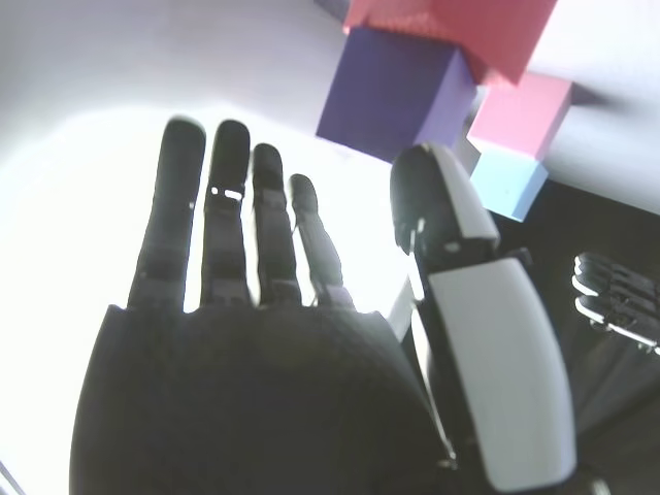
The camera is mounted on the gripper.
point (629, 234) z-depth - 628 mm
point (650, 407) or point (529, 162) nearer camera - point (529, 162)
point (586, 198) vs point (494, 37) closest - point (494, 37)
